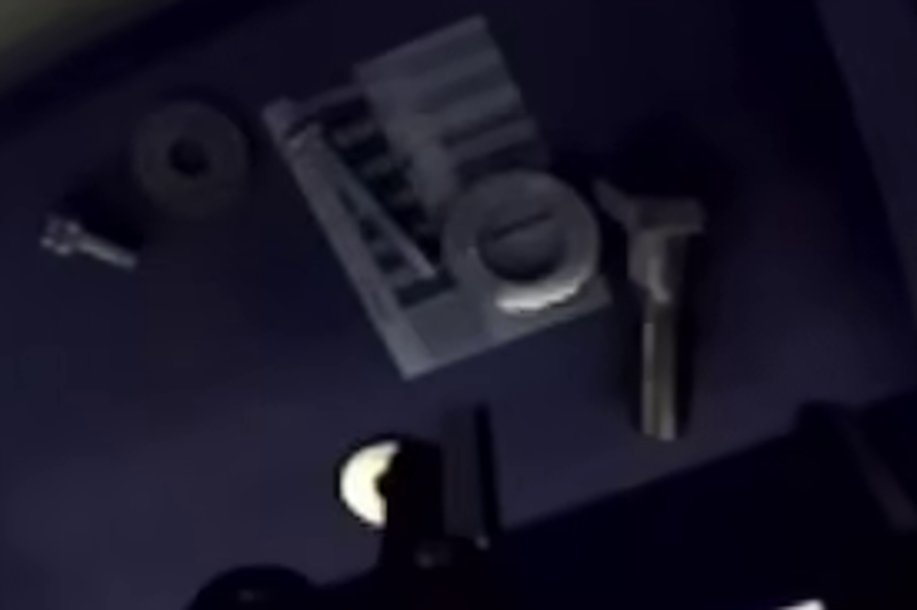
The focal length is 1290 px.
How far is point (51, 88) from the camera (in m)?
0.18
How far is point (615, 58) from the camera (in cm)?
17.8
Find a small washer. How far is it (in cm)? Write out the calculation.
Location: (518, 221)
Edge pixels: (445, 243), (598, 243)
Size in pixels = 598 - 445 = 153 px
Real size: about 2.3 cm
Depth = focal length * real size / size in pixels = 1290 * 2.3 / 153 = 19.4 cm
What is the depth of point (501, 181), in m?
0.19
